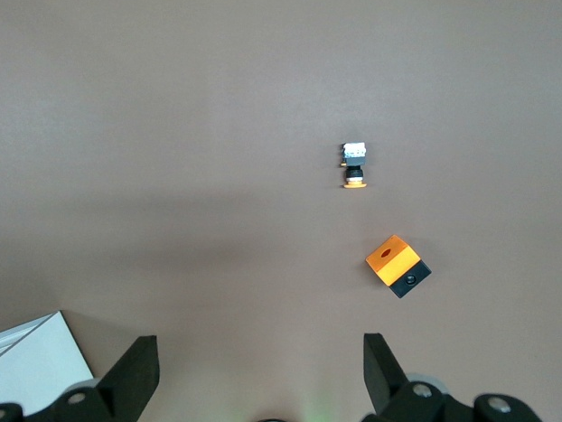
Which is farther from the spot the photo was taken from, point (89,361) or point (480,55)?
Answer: Point (89,361)
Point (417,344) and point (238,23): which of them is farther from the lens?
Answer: Point (417,344)
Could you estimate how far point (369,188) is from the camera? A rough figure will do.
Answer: 63 cm
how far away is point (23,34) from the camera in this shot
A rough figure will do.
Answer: 58 cm
